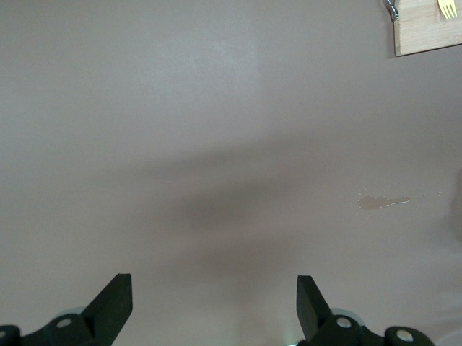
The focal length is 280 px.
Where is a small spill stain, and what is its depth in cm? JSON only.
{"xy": [368, 203], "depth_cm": 58.1}
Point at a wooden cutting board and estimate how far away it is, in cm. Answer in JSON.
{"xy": [422, 29], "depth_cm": 49.7}
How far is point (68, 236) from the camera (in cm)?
55.6
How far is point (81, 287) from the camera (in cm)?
58.9
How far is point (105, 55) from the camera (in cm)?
47.4
